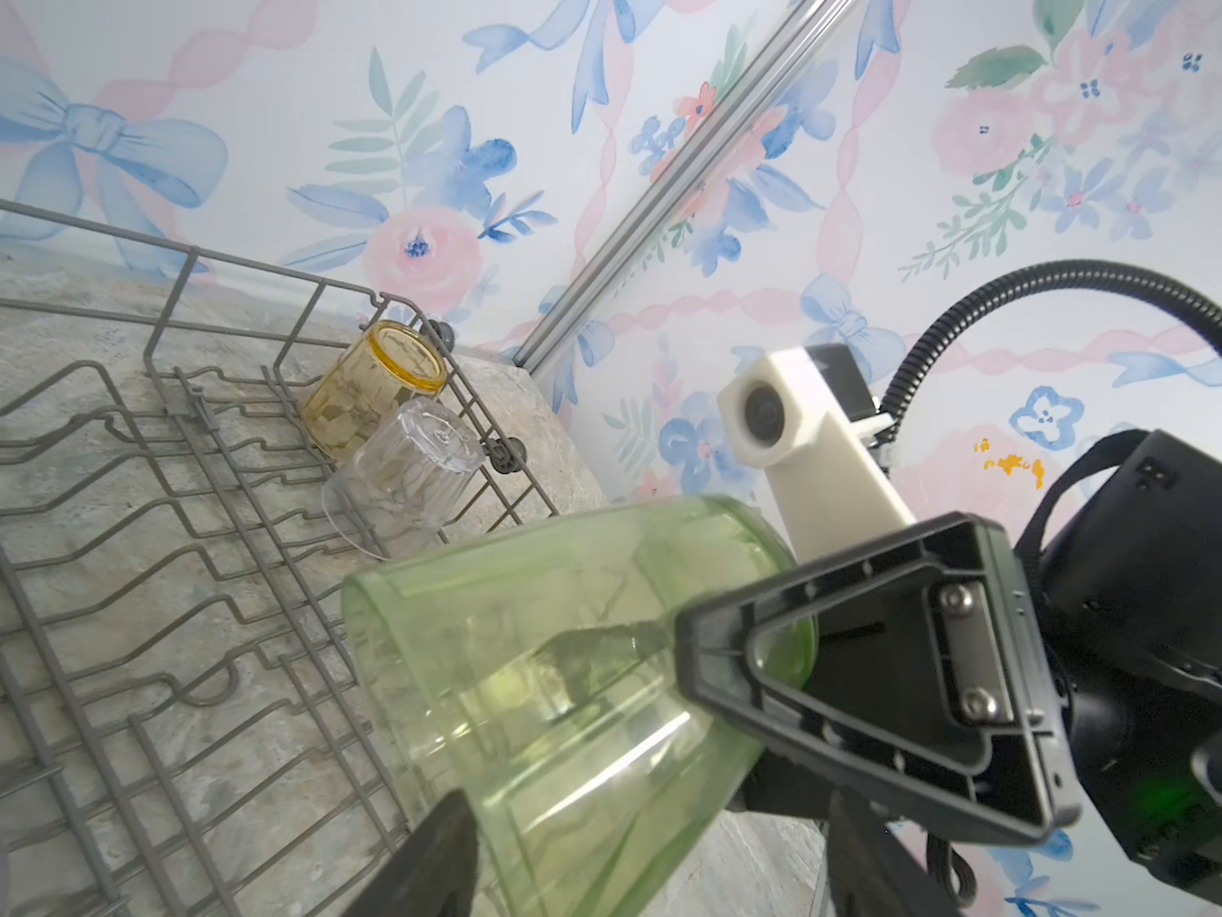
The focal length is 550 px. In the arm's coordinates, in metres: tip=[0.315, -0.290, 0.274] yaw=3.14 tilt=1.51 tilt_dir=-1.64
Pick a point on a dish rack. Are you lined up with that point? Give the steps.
Dish rack: at (140, 705)
Spot straight below the gripper: (596, 853)
Offset right in the image ~ -0.091 m
Offset up in the image ~ 0.126 m
Image right, in the arm's axes = (cos(yaw), sin(yaw)) = (cos(3.14), sin(3.14)) = (-1.000, 0.002)
Image up, in the arm's axes = (-sin(yaw), cos(yaw)) = (-0.002, -1.000)
Move = offset right * image right + offset up * image up = -0.091 * (-1.000, 0.002) + 0.126 * (-0.002, -1.000) = (0.091, -0.126) m
Goal = tip + move = (0.315, -0.290) + (0.091, -0.126) = (0.406, -0.416) m
Distance to move = sqrt(0.091**2 + (-0.126)**2) = 0.155 m
Lined up (within 0.02 m)? 0.155 >= 0.02, so no
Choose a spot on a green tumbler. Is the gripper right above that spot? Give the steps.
Green tumbler: at (511, 637)
Spot straight below the gripper: (596, 853)
Offset right in the image ~ -0.031 m
Offset up in the image ~ 0.023 m
Image right, in the arm's axes = (cos(yaw), sin(yaw)) = (cos(3.14), sin(3.14)) = (-1.000, 0.002)
Image up, in the arm's axes = (-sin(yaw), cos(yaw)) = (-0.002, -1.000)
Move = offset right * image right + offset up * image up = -0.031 * (-1.000, 0.002) + 0.023 * (-0.002, -1.000) = (0.031, -0.023) m
Goal = tip + move = (0.315, -0.290) + (0.031, -0.023) = (0.346, -0.313) m
Distance to move = sqrt(0.031**2 + (-0.023)**2) = 0.039 m
Lined up (within 0.02 m)? 0.039 >= 0.02, so no
